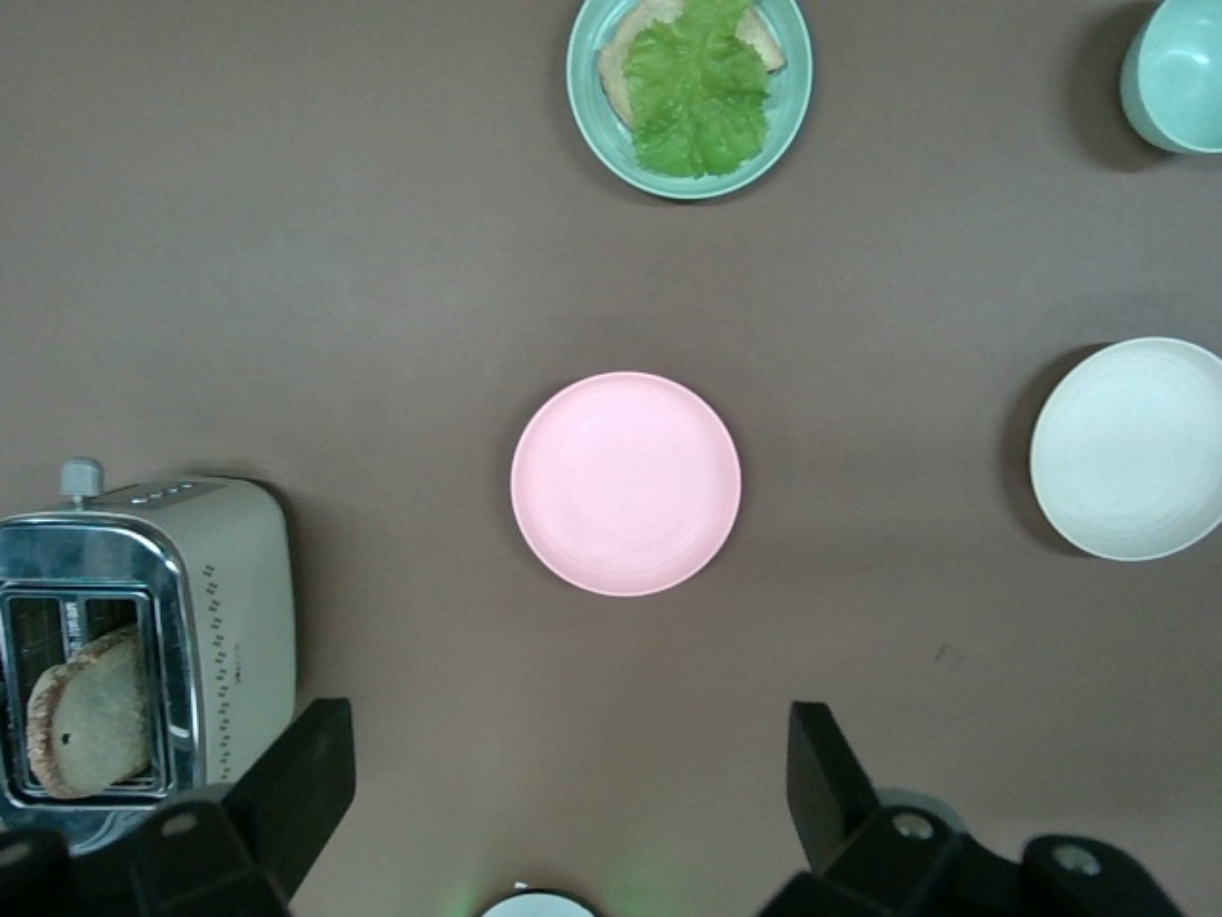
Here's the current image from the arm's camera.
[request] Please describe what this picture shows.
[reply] The picture shows a view from above of a brownish-grey surface holding a toaster with a slice of bread in it, several pieces of tableware, and a leaf of lettuce on bread, with black gripper fingers at the lower edge.
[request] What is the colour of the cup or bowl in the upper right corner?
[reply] Light turquoise
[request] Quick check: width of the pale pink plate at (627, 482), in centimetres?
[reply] About 20.1 cm
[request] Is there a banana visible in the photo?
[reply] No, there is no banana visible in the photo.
